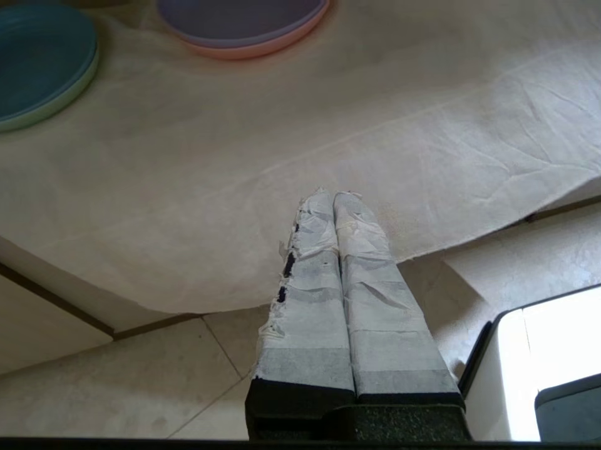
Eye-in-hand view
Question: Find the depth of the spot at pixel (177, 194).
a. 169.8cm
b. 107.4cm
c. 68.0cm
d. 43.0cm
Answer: d. 43.0cm

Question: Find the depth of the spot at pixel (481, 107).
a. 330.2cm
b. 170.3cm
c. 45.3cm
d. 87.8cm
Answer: c. 45.3cm

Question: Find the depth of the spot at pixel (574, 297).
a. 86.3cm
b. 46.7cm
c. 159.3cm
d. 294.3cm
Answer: b. 46.7cm

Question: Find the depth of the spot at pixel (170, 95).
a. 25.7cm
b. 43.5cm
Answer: b. 43.5cm

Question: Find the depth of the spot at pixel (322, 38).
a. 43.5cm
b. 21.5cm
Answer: a. 43.5cm

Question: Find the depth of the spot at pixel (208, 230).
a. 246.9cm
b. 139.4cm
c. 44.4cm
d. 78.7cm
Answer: c. 44.4cm

